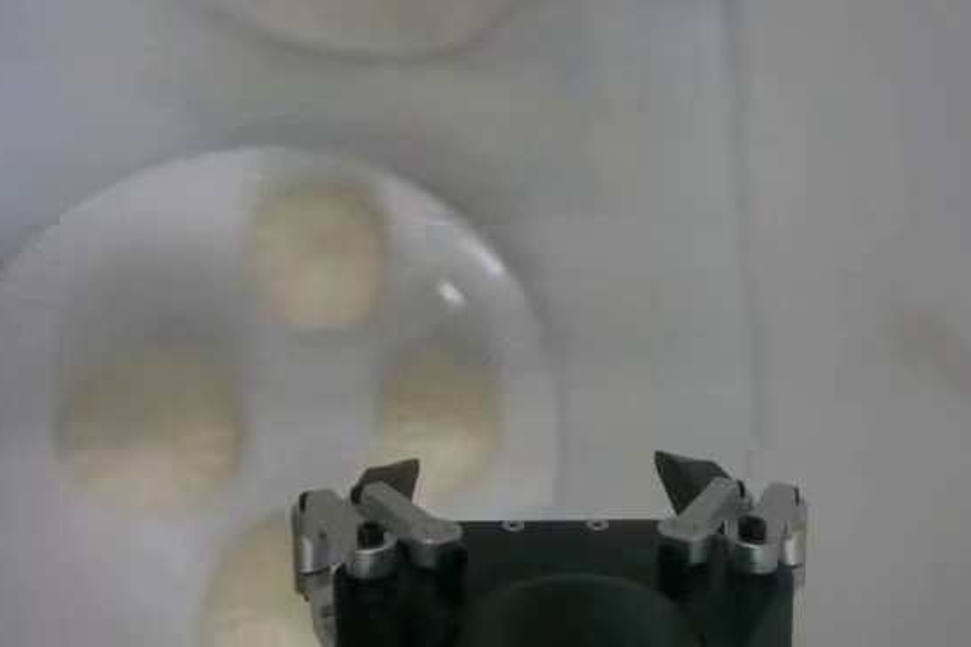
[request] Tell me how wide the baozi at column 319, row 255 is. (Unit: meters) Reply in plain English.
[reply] Edge to edge, the baozi at column 319, row 255 spans 0.075 meters.
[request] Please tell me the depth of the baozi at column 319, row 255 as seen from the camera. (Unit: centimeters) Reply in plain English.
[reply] The baozi at column 319, row 255 lies at roughly 34.2 centimeters from the camera.
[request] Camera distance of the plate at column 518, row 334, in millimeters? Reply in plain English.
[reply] The camera is separated from the plate at column 518, row 334 by 378 millimeters.
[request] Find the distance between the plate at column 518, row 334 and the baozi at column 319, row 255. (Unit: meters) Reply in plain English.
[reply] Taking depth into account, the plate at column 518, row 334 and the baozi at column 319, row 255 are 0.132 meters apart.
